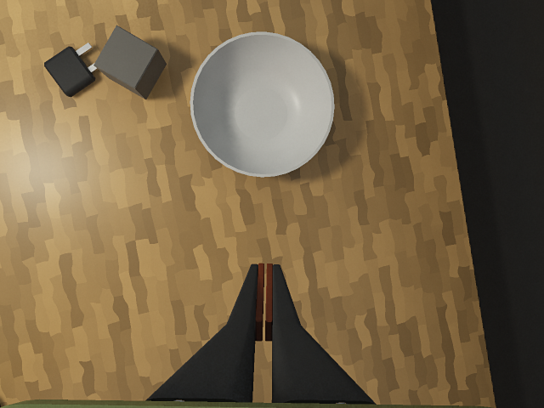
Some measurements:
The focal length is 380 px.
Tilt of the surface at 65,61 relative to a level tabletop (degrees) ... 0 deg
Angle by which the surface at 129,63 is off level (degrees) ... 0 deg
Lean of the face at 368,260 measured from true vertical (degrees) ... 90 deg
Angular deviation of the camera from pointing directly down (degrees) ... 5 deg
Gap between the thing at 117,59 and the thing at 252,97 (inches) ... 2 inches
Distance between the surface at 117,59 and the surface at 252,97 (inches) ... 6 inches
